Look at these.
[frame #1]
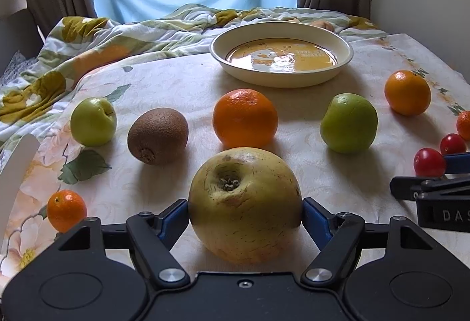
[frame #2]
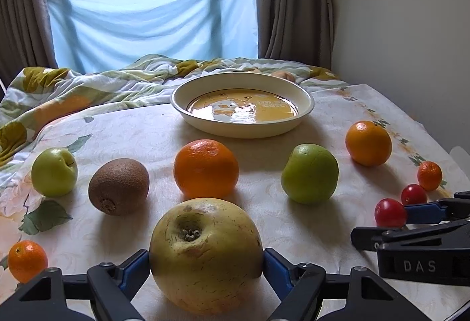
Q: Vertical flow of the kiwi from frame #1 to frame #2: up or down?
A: down
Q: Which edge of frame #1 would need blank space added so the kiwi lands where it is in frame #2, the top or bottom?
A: top
